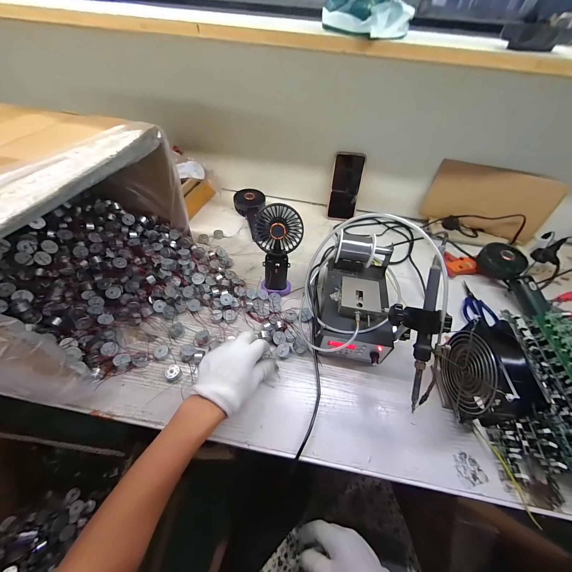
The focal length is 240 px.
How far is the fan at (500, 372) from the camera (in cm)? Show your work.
Edges: (471, 321), (516, 419)
Actual span: about 15.6 cm
Span in the image = sqrt((516 - 471)^2 + (419 - 321)^2) = 108 px
Distance = focal length * actual span / span in the image = 240 * 15.6 / 108 = 34.7 cm
